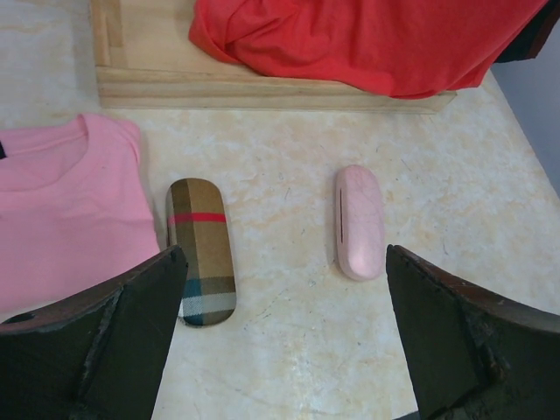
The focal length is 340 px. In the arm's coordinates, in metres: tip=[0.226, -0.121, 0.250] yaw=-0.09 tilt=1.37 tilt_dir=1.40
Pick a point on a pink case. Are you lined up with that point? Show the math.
Pink case: at (360, 227)
Spot straight below the gripper: (208, 332)
Error right in the picture ≈ 0.169 m
Error up in the picture ≈ 0.128 m
Picture right, in the arm's axes = (cos(yaw), sin(yaw)) = (cos(-0.09), sin(-0.09)) = (0.996, -0.090)
Picture up, in the arm's axes = (-sin(yaw), cos(yaw)) = (0.090, 0.996)
Move = error right * picture right + error up * picture up = 0.169 * (0.996, -0.090) + 0.128 * (0.090, 0.996) = (0.180, 0.112) m
Target = tip + move = (0.226, -0.121) + (0.180, 0.112) = (0.406, -0.009) m
Distance to move = sqrt(0.180^2 + 0.112^2) = 0.212 m
Lined up (within 0.02 m)? 0.212 >= 0.02, so no
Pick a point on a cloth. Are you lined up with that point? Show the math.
Cloth: at (397, 48)
Spot straight below the gripper: (208, 332)
Error right in the picture ≈ 0.210 m
Error up in the picture ≈ 0.379 m
Picture right, in the arm's axes = (cos(yaw), sin(yaw)) = (cos(-0.09), sin(-0.09)) = (0.996, -0.090)
Picture up, in the arm's axes = (-sin(yaw), cos(yaw)) = (0.090, 0.996)
Move = error right * picture right + error up * picture up = 0.210 * (0.996, -0.090) + 0.379 * (0.090, 0.996) = (0.243, 0.359) m
Target = tip + move = (0.226, -0.121) + (0.243, 0.359) = (0.469, 0.238) m
Distance to move = sqrt(0.243^2 + 0.359^2) = 0.434 m
Lined up (within 0.02 m)? 0.434 >= 0.02, so no
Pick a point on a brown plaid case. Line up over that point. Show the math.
Brown plaid case: at (197, 227)
Spot straight below the gripper: (208, 332)
Error right in the picture ≈ -0.028 m
Error up in the picture ≈ 0.096 m
Picture right, in the arm's axes = (cos(yaw), sin(yaw)) = (cos(-0.09), sin(-0.09)) = (0.996, -0.090)
Picture up, in the arm's axes = (-sin(yaw), cos(yaw)) = (0.090, 0.996)
Move = error right * picture right + error up * picture up = -0.028 * (0.996, -0.090) + 0.096 * (0.090, 0.996) = (-0.019, 0.098) m
Target = tip + move = (0.226, -0.121) + (-0.019, 0.098) = (0.207, -0.023) m
Distance to move = sqrt((-0.019)^2 + 0.098^2) = 0.100 m
Lined up before the move (within 0.02 m)? 0.100 >= 0.02, so no
